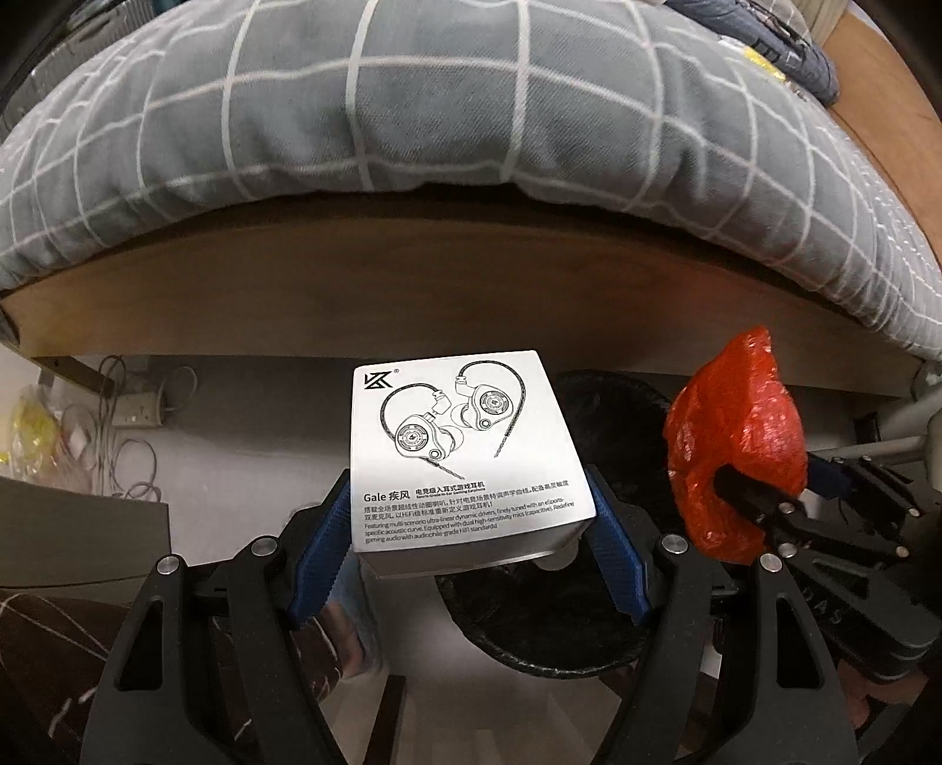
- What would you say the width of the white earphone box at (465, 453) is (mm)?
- roughly 68 mm
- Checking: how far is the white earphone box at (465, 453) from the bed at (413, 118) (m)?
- roughly 0.101 m
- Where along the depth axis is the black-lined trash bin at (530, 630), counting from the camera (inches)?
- roughly 11.2 in
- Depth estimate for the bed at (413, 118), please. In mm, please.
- roughly 82 mm
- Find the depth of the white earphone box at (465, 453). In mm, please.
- roughly 106 mm
